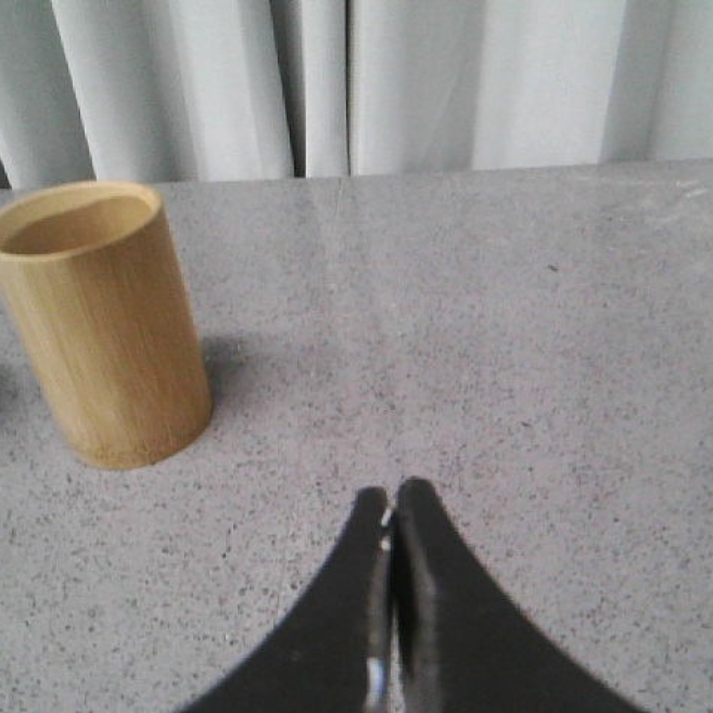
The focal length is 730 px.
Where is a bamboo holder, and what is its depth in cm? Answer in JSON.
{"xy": [79, 253], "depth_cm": 31.0}
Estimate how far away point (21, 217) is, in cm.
35.8
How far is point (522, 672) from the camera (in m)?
0.07
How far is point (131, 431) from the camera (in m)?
0.37
